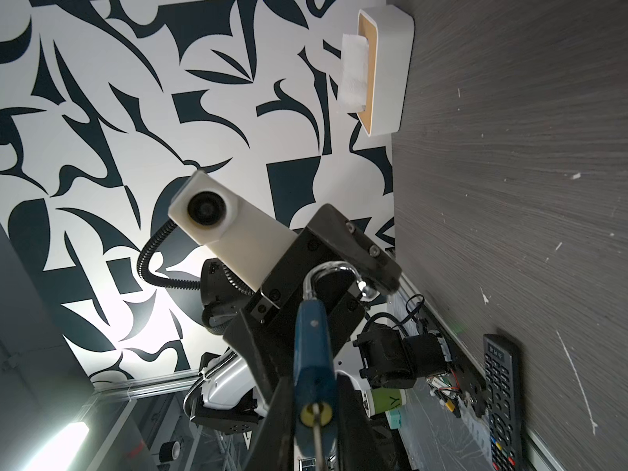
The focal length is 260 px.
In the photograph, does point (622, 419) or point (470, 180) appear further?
point (470, 180)

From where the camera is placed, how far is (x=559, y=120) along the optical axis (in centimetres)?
21.3

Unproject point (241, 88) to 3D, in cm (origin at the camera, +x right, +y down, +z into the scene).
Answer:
(-16.1, -30.3, 58.7)

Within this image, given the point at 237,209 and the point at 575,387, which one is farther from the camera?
the point at 575,387

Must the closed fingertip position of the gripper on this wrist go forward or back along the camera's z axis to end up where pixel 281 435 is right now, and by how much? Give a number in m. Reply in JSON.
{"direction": "back", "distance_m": 0.030}

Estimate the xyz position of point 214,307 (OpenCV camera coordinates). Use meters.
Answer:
(-0.093, 0.063, 0.244)

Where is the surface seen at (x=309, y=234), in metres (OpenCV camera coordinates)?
(-0.003, 0.000, 0.173)

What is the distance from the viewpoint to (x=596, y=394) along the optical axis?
213 millimetres

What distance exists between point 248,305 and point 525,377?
12.30 inches

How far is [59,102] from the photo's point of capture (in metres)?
0.561

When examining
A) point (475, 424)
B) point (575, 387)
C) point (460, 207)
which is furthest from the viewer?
point (475, 424)

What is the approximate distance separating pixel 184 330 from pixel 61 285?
1.044 feet

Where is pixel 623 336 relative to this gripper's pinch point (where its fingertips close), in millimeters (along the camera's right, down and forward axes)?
(223, 16, 94)

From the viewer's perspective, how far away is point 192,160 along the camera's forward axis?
621 millimetres

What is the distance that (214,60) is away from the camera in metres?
0.567

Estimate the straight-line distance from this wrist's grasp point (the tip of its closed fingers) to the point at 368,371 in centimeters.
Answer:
36.3

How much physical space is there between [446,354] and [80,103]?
85.0 centimetres

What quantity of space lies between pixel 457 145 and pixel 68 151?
775 millimetres

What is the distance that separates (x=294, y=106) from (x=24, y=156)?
1.972ft

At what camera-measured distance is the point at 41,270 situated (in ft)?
2.170

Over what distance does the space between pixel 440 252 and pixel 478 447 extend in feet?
0.896

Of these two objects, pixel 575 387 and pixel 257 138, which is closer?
pixel 575 387

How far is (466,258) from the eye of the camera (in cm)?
36.5

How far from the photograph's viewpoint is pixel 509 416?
29.3 centimetres

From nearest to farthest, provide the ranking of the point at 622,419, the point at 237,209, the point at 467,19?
the point at 237,209 < the point at 622,419 < the point at 467,19

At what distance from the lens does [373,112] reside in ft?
1.612

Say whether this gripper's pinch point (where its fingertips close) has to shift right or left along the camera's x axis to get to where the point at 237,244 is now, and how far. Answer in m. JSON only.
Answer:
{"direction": "left", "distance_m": 0.049}
